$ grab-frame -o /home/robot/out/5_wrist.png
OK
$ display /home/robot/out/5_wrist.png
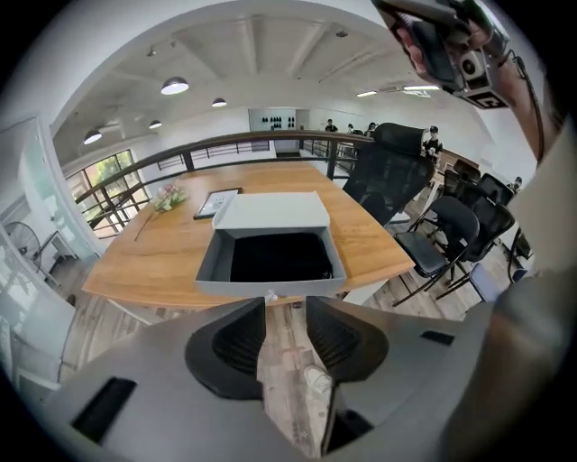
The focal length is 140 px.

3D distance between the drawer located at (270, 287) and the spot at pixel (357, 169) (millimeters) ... 846
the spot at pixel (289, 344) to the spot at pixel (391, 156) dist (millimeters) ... 1168
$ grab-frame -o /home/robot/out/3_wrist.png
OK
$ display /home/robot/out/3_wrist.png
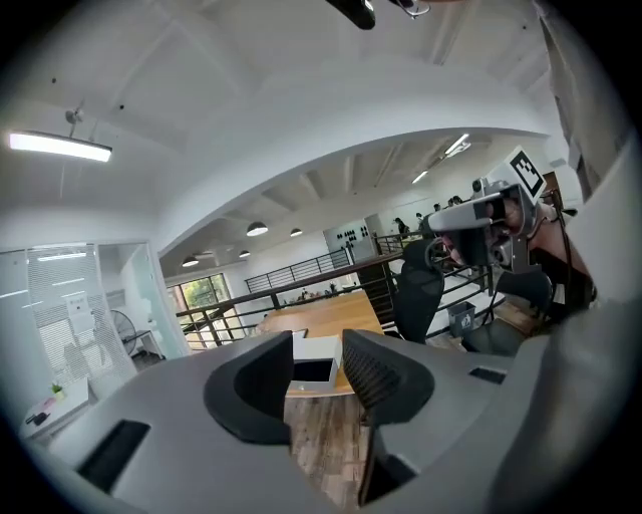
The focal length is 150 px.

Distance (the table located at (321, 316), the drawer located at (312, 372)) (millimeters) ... 581
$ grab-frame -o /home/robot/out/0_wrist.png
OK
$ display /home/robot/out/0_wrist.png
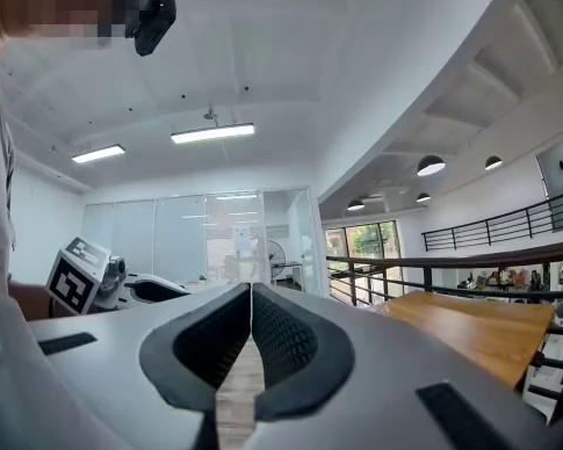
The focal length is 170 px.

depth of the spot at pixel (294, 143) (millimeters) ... 3441
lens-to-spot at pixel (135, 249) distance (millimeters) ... 2674
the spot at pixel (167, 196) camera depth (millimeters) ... 2906
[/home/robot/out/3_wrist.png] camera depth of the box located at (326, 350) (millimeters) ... 558
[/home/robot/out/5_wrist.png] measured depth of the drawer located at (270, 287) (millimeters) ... 190
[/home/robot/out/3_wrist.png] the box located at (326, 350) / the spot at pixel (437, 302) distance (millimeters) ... 597
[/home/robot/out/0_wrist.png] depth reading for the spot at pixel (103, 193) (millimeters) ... 2696
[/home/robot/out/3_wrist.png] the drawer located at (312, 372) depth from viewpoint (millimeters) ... 490
